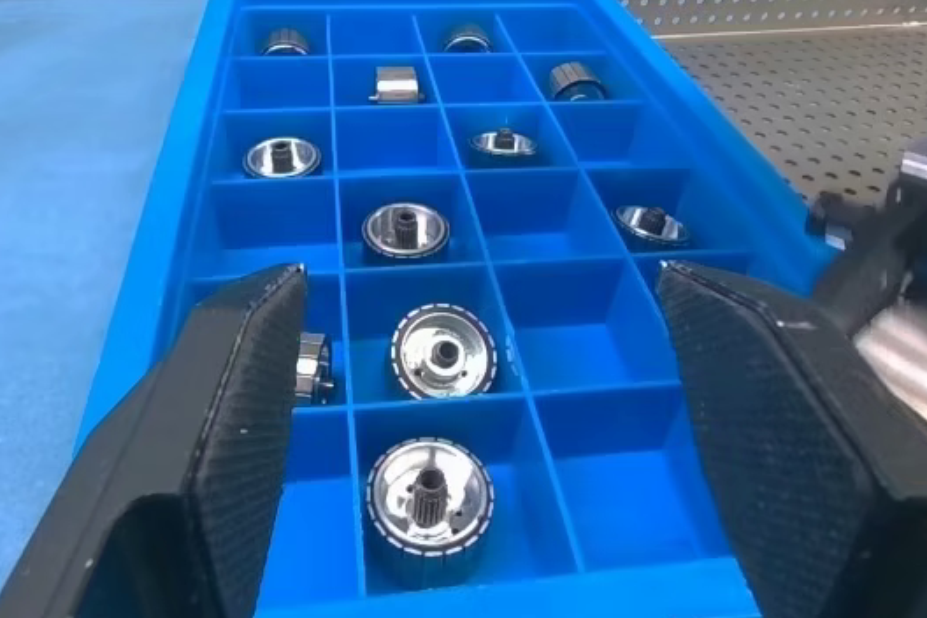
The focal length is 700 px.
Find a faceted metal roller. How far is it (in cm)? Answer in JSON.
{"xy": [441, 348], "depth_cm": 22.5}
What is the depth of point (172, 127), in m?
0.273
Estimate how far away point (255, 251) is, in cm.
28.1
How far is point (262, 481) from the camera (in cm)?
7.8
